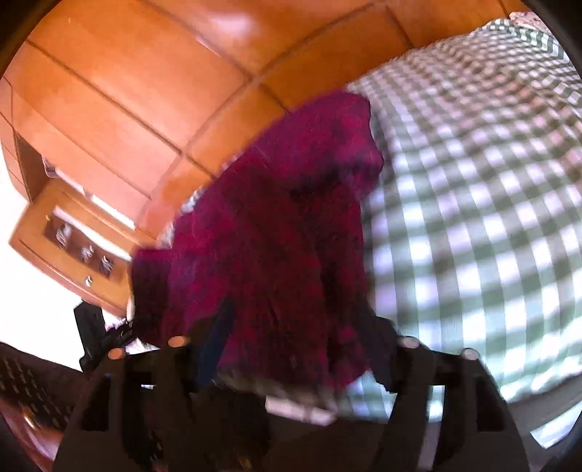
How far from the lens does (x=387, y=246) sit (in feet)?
0.527

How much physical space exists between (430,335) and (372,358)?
0.071 metres

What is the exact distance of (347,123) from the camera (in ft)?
0.698

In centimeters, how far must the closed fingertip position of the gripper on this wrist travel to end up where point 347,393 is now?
8.0

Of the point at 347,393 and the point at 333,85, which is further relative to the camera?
the point at 333,85

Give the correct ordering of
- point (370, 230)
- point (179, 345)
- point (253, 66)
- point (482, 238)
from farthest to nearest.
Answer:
1. point (253, 66)
2. point (370, 230)
3. point (482, 238)
4. point (179, 345)

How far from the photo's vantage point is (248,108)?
55.8cm

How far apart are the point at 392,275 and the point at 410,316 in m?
0.033

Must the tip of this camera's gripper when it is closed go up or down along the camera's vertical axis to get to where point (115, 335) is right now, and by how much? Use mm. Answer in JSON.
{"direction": "down", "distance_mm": 120}

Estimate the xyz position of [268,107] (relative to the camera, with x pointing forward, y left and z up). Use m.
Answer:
(0.563, 0.063, 0.404)

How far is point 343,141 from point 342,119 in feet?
0.132

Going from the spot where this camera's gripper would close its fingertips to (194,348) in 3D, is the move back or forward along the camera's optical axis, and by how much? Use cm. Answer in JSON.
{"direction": "back", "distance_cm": 6.1}

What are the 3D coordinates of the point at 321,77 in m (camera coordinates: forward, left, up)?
(0.502, -0.086, 0.478)

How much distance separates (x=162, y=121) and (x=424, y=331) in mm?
773

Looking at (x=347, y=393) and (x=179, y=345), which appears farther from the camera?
(x=347, y=393)

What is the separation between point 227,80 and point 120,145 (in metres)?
0.428

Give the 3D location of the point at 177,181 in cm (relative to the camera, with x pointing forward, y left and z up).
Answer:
(71.1, 40.6, 23.2)

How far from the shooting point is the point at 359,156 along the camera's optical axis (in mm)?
189

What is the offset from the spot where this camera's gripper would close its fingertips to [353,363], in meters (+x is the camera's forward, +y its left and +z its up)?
(0.007, -0.043, -0.046)

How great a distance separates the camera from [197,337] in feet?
0.241

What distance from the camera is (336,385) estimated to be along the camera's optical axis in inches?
5.30

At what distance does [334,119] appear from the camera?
0.746ft

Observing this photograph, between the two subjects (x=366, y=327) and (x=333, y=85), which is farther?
(x=333, y=85)

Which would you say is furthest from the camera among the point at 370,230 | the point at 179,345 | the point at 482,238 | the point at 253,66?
the point at 253,66

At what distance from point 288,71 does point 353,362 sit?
66.2cm

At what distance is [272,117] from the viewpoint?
23.25 inches

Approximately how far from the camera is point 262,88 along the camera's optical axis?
1.691ft
